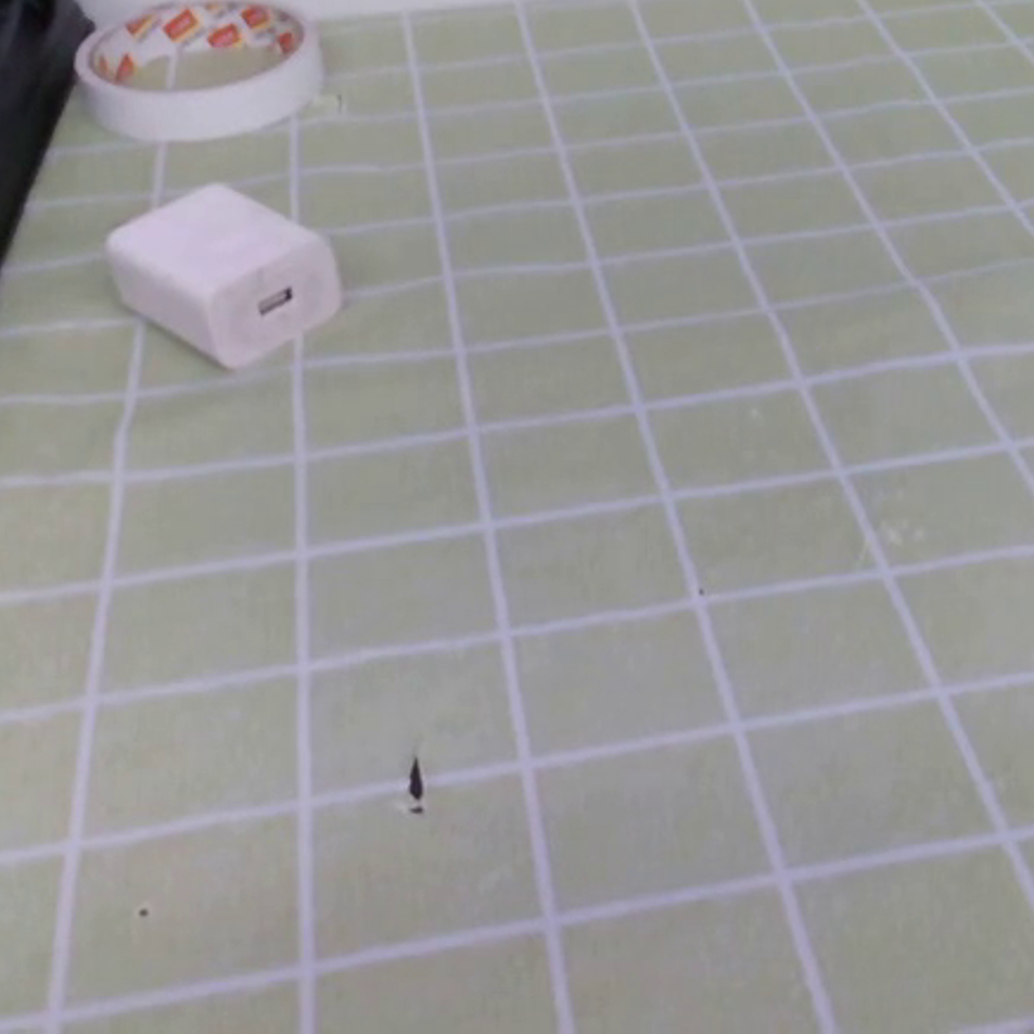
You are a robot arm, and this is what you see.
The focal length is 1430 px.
> If you covered the left half of this photo with your hand, would most of the white cube @ (214, 264) still be visible?
no
> Taking min over x of the image's centre point and the white cube @ (214, 264), which would be picked, the centre or the object?
the object
